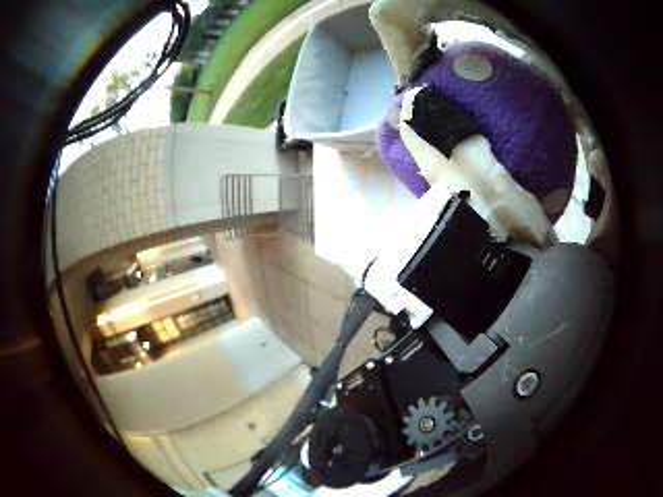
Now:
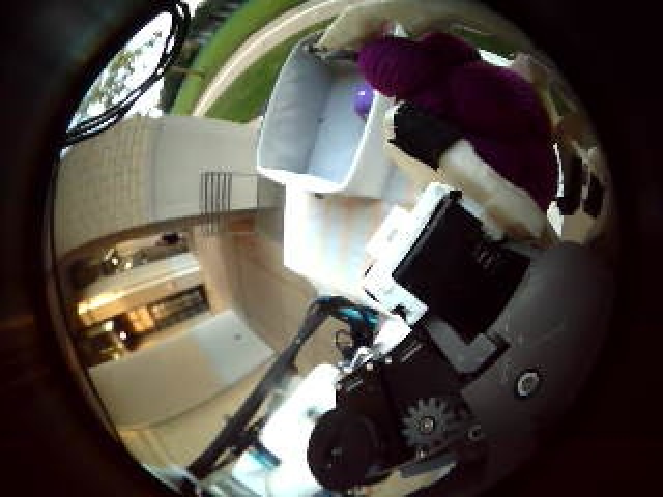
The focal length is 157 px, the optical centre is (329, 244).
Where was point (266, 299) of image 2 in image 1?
[292, 304]
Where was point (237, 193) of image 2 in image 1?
[258, 195]
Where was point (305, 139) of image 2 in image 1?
[332, 109]
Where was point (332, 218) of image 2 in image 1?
[371, 185]
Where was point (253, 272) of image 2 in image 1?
[278, 277]
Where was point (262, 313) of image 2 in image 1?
[288, 319]
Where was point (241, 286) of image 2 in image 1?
[266, 293]
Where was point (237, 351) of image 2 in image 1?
[263, 358]
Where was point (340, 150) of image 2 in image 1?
[372, 115]
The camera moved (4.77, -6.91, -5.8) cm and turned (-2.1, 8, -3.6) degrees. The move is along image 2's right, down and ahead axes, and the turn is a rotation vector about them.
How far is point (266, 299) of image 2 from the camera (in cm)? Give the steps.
In image 1: (292, 304)
Lens distortion: small
Corrected for the turn = (292, 304) rotated by (2.1, -8, 3.6) degrees = (265, 297)
Disparity in y = 297 - 299 = -2 px, too small to triangulate
Estimated depth ≈ 229.0 cm
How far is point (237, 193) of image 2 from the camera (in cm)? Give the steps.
In image 1: (258, 195)
Lens distortion: too large to triangulate
Estimated depth ≈ 125.2 cm
